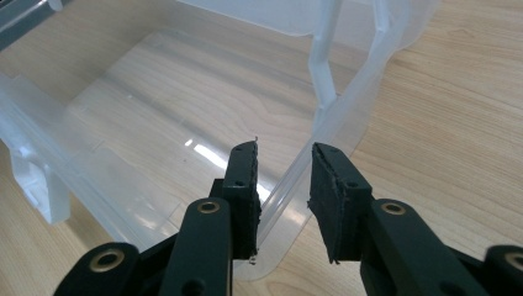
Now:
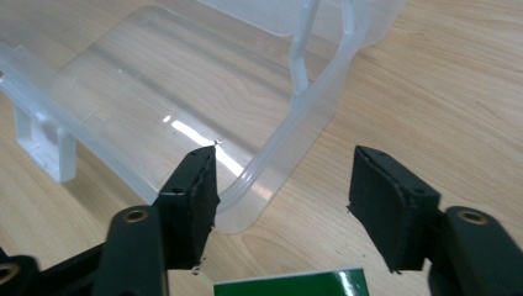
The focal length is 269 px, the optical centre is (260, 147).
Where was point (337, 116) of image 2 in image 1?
[372, 131]
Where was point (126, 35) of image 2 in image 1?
[137, 60]
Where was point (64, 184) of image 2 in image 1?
[68, 222]
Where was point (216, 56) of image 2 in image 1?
[230, 74]
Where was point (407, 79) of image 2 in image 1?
[453, 83]
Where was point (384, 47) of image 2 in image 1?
[419, 49]
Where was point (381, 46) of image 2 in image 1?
[416, 48]
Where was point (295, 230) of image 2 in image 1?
[332, 275]
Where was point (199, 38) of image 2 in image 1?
[211, 57]
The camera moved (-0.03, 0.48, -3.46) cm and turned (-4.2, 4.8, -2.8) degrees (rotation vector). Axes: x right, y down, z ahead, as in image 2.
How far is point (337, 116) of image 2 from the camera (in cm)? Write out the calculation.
Match in image 1: (372, 131)
Lens distortion: small
Without the rotation = (372, 131) rotated by (4.2, -4.8, 2.8) degrees = (348, 117)
Parallax in x = 348 - 337 = 11 px
Pixels from centre = 348 - 260 = 88 px
Depth = (focal length * move right - pixels from centre * move ahead) / parallax = (269 * (-0.03) - 88 * (-3.46)) / 11 = (-8.07 - (-304.48)) / 11 = 296.41 / 11 = 26.9 cm
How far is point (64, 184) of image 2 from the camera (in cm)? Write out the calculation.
Match in image 1: (68, 222)
Lens distortion: small
Without the rotation = (68, 222) rotated by (4.2, -4.8, 2.8) degrees = (32, 195)
Parallax in x = 32 - 64 = -32 px
Pixels from centre = 32 - 260 = -228 px
Depth = (focal length * move right - pixels from centre * move ahead) / parallax = (269 * (-0.03) - (-228) * (-3.46)) / (-32) = (-8.07 - 788.88) / (-32) = -796.95 / (-32) = 24.9 cm
